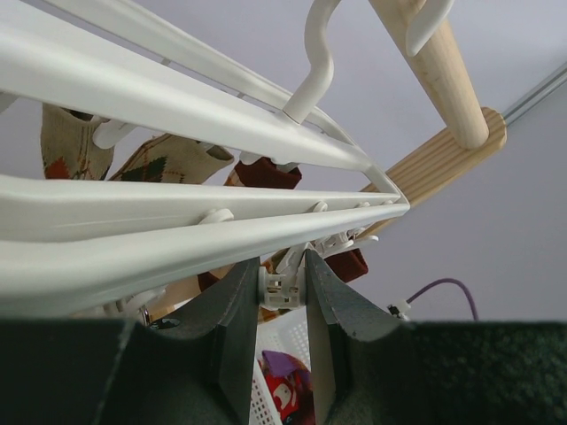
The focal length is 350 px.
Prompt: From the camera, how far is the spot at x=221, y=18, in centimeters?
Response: I'd estimate 49.8 centimeters.

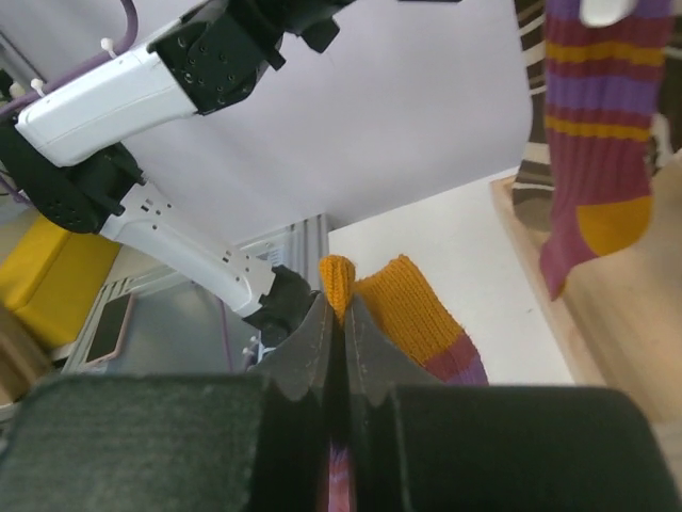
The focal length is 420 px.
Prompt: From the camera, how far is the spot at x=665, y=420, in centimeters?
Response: I'd estimate 39.9 centimeters.

